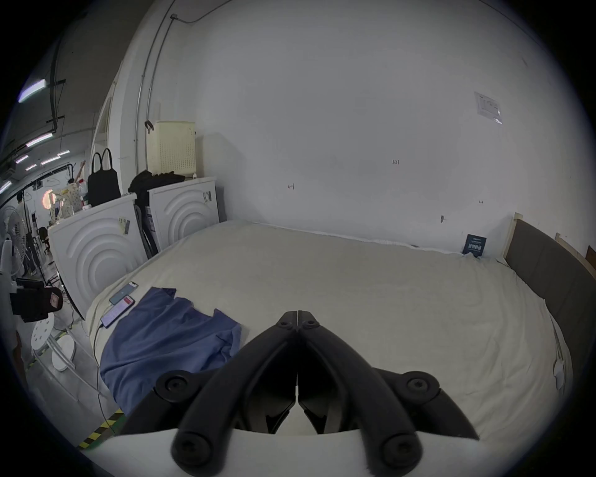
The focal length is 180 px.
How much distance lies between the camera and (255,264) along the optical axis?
2.277 feet

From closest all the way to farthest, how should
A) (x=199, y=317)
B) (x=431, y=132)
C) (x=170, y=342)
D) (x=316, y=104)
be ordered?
(x=170, y=342) → (x=199, y=317) → (x=431, y=132) → (x=316, y=104)

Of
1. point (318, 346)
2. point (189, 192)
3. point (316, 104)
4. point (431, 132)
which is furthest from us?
point (189, 192)

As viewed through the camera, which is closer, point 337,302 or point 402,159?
point 337,302

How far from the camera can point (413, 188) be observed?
33.66 inches

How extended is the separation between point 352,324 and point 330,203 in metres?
0.806

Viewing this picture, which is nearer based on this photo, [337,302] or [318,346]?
[318,346]

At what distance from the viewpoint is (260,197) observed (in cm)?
127.1

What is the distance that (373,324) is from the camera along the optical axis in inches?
16.26

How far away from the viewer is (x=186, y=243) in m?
0.859

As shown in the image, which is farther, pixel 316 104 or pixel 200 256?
pixel 316 104

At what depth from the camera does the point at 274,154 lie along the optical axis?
1111 millimetres

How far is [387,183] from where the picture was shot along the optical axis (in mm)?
906

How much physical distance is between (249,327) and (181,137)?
1447 mm

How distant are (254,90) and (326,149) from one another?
738mm

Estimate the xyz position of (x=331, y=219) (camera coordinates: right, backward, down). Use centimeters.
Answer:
(21.2, -111.9, -12.4)

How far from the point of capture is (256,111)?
3.388 feet

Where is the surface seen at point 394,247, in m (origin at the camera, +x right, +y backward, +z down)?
(0.510, -0.847, 0.048)

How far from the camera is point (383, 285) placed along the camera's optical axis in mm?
567

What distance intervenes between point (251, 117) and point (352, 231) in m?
1.085

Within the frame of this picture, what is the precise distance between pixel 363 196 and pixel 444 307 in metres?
0.750

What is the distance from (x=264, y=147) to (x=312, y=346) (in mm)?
1275

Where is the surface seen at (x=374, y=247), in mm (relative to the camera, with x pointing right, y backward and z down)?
(397, -859, 44)
